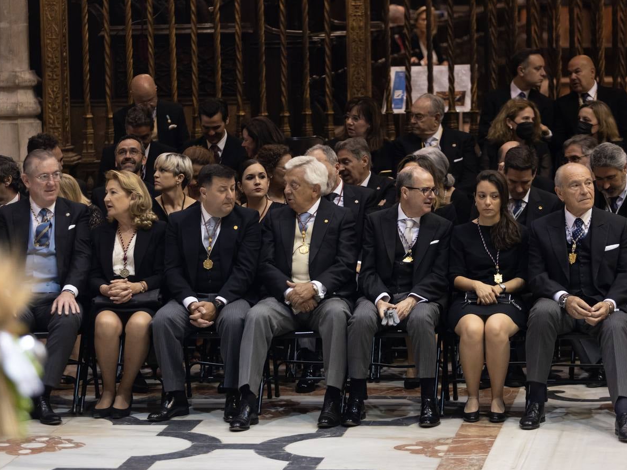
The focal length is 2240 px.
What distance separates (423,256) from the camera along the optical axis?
449 inches

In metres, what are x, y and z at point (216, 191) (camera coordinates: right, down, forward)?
(-0.51, -0.23, 11.75)

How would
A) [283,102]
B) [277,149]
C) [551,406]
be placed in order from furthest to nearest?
[283,102]
[277,149]
[551,406]

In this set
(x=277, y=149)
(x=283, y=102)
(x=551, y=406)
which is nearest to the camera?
(x=551, y=406)

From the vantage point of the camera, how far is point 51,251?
12.0 m

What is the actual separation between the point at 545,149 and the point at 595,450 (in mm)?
4709

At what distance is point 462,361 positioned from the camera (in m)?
10.8

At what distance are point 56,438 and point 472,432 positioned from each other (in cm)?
194

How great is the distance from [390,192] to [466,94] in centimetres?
358

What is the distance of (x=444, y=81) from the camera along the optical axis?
1677 centimetres

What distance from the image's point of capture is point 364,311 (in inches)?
433

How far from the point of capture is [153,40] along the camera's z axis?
16.6 meters

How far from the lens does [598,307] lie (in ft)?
34.5

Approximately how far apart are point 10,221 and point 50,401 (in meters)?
1.01

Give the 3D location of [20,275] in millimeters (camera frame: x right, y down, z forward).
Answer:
(-434, 60, 3308)

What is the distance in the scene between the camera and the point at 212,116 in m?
14.8

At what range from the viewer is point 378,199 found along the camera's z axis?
13236 millimetres

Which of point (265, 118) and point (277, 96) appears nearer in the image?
point (265, 118)

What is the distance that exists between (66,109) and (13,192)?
12.3 feet

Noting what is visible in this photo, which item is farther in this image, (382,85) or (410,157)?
(382,85)

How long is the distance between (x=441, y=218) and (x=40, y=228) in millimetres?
2166

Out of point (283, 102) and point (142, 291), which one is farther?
point (283, 102)

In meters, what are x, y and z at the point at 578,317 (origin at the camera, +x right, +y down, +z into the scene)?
(1.25, 0.39, 10.56)
